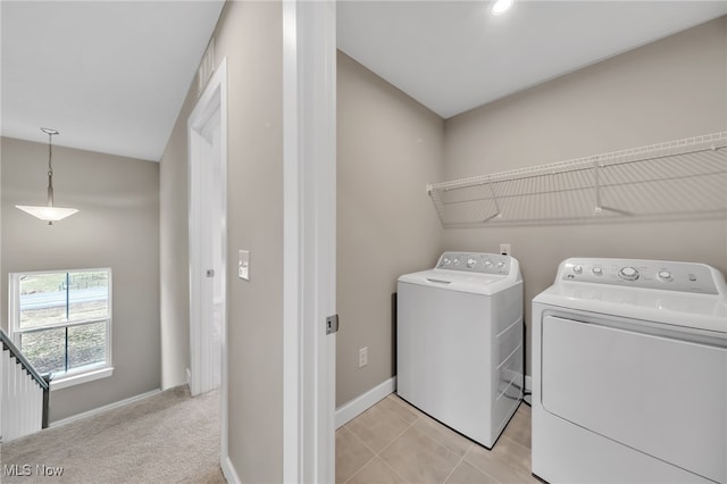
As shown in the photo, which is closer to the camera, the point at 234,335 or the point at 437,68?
the point at 234,335

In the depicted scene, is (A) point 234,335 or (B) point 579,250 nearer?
(A) point 234,335

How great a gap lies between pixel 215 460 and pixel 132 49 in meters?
2.38

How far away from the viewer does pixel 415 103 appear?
2127mm

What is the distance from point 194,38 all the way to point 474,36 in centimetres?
162

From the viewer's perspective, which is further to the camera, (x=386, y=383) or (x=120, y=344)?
(x=120, y=344)

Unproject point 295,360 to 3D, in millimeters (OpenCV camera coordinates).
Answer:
(-192, 338, 749)

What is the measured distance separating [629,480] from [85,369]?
16.8 ft

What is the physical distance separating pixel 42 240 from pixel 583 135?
5.34m

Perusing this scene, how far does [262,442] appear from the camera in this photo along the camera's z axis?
965mm

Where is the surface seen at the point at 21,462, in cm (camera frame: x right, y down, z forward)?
(-179, 115, 137)

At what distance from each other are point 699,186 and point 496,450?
69.1 inches

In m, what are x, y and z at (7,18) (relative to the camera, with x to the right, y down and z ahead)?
(-1.79, -1.12, 1.32)

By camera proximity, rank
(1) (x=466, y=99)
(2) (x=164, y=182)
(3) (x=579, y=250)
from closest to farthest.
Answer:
(3) (x=579, y=250) → (1) (x=466, y=99) → (2) (x=164, y=182)

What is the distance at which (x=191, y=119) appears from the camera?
1.86 metres

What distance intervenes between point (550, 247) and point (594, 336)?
0.90 metres

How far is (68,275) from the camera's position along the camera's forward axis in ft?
10.7

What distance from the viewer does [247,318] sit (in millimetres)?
1074

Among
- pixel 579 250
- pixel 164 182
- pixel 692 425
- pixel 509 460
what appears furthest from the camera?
pixel 164 182

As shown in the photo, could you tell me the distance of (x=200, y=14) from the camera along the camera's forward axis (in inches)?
53.8

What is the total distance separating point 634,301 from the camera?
1.11 metres

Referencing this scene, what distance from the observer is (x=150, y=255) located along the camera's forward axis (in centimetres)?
374

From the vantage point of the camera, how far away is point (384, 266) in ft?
6.14
